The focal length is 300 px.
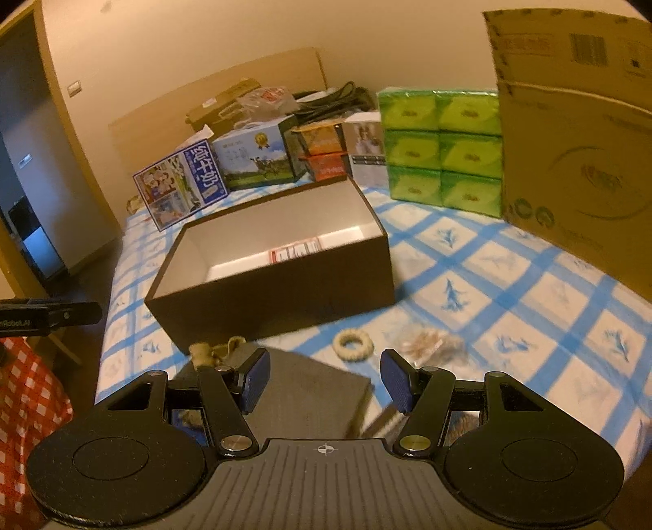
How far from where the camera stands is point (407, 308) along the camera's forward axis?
41.2 centimetres

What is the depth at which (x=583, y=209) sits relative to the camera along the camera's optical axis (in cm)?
33.3

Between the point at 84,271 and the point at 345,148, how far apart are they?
297.4 centimetres

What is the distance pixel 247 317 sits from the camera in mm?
403

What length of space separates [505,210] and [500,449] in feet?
1.868

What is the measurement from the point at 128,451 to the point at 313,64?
205.8 cm

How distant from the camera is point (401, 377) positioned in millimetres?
101

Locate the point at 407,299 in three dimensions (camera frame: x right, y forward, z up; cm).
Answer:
(11.6, 42.3, -2.5)

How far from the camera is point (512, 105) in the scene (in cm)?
36.0

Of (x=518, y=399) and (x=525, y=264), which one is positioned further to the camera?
(x=525, y=264)

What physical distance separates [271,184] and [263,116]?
530 mm

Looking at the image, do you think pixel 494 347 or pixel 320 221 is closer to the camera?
pixel 494 347

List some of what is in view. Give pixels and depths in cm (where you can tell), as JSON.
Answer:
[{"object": "red checked cloth", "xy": [25, 403]}, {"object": "ring", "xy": [353, 344]}, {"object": "grey cloth", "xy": [309, 395], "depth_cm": 29.9}]

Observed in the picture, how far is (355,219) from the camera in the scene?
1.966 ft

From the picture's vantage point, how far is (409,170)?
1.978ft

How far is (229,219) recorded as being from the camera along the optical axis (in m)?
0.564

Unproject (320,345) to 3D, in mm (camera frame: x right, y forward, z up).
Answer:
(-6, 398, -84)

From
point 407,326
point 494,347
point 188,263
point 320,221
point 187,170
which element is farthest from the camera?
point 187,170
